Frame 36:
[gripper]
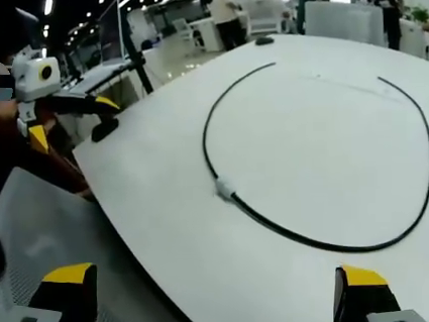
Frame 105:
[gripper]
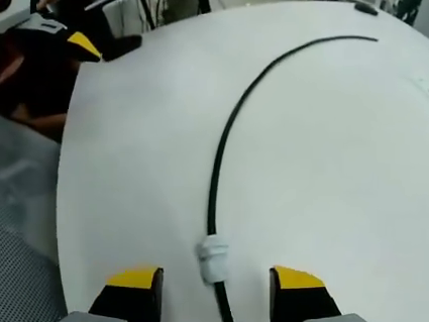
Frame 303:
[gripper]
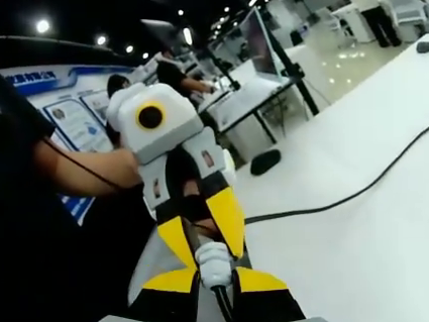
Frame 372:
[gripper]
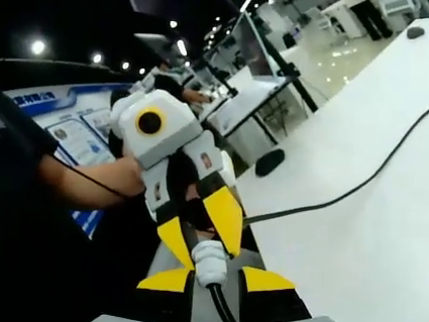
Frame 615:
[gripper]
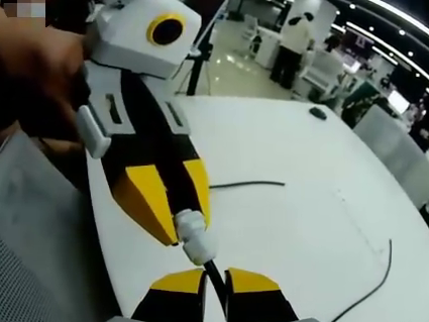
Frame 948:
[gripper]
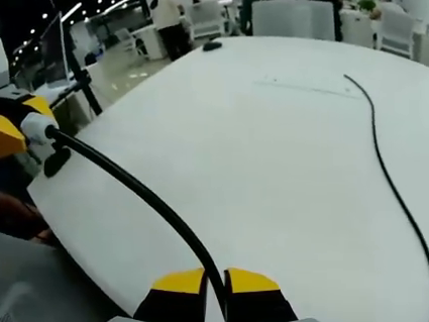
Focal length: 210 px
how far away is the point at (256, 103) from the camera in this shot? Approximately 18.6 inches
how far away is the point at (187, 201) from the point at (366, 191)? Approximately 10.6 inches
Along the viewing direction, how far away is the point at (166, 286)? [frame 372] Approximately 3.1 inches
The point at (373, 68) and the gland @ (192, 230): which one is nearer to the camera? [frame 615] The gland @ (192, 230)
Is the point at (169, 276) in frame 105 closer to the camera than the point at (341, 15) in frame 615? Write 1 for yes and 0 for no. 1
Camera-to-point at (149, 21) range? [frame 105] Approximately 48.1 inches
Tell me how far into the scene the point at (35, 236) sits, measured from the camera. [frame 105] Approximately 6.9 inches
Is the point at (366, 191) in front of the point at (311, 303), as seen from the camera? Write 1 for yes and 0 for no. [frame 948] 0
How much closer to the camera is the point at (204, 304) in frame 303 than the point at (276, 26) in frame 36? 86.7 inches
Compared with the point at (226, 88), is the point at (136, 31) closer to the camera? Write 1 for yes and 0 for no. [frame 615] 1
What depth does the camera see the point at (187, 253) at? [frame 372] Approximately 5.7 inches
